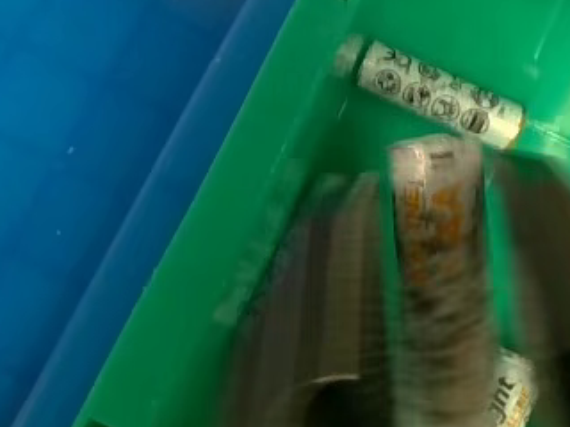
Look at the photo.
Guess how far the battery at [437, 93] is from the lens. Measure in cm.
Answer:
It's roughly 18.4cm from the lens.
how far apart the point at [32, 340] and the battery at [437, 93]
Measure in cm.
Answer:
The distance is about 12.2cm.
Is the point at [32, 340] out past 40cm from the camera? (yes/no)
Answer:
no
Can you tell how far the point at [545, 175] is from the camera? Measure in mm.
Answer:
About 90mm from the camera.
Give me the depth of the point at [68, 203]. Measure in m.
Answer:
It's about 0.193m away.
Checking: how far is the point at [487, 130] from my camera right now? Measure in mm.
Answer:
I'd say 186mm.
